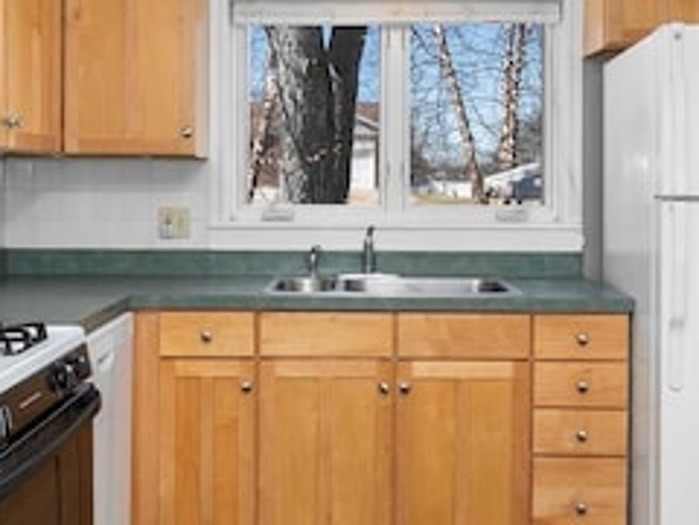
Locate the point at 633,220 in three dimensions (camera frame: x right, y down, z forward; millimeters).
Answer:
(835, -128, 3172)

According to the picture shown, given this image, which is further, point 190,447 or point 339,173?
point 339,173

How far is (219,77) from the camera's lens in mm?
3840

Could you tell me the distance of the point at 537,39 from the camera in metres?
3.89

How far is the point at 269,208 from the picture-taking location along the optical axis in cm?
392

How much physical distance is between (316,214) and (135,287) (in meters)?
0.72

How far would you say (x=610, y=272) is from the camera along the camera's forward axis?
3.56 m

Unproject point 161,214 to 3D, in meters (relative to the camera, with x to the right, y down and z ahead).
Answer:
(-0.67, -0.18, 3.86)

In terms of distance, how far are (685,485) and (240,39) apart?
2.13m

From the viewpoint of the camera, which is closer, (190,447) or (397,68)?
(190,447)

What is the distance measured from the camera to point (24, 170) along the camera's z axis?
3.86 m

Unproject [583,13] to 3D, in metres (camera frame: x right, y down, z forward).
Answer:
(0.83, -0.88, 3.75)

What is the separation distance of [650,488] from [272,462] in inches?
43.0

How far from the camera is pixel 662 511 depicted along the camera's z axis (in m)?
2.92

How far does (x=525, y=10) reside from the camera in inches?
150

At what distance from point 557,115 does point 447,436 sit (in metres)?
1.29

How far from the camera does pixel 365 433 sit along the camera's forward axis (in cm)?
326

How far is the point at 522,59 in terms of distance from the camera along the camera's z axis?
3904 millimetres

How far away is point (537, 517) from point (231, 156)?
1626 millimetres

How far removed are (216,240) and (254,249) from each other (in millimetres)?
140
